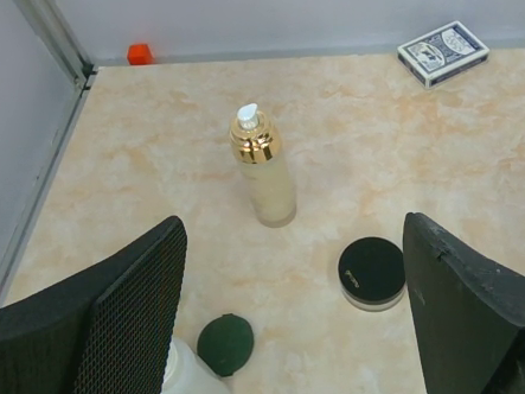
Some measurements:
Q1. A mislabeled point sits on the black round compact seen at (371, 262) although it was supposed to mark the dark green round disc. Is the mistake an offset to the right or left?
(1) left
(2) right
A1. 2

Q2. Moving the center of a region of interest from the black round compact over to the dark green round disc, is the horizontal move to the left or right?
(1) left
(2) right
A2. 1

